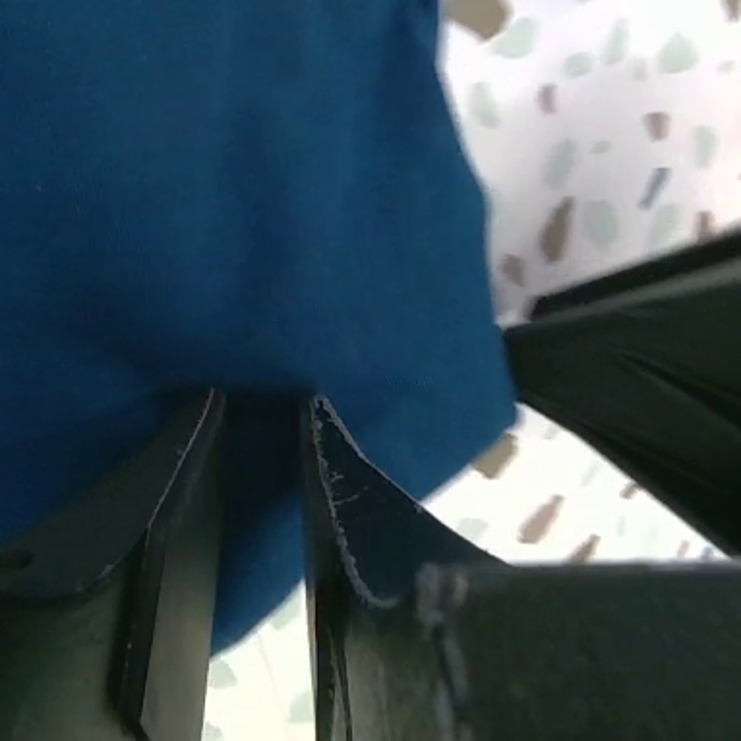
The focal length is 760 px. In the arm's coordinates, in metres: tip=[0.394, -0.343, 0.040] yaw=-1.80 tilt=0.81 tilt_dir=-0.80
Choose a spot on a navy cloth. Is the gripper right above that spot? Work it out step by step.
Navy cloth: pixel (64, 132)
Spot straight below the gripper: (255, 403)
Error right in the picture ~ -0.035 m
Error up in the picture ~ 0.052 m
Picture right, in the arm's axes = (cos(yaw), sin(yaw)) = (cos(-1.80), sin(-1.80)) = (-0.227, -0.974)
Picture up, in the arm's axes = (-sin(yaw), cos(yaw)) = (0.974, -0.227)
Move = error right * picture right + error up * picture up = -0.035 * (-0.227, -0.974) + 0.052 * (0.974, -0.227) = (0.059, 0.022) m
New position = tip + move = (0.394, -0.343) + (0.059, 0.022) = (0.453, -0.321) m
Length of the move = sqrt(0.059**2 + 0.022**2) = 0.063 m
Lined up (within 0.02 m)? 0.063 >= 0.02, so no
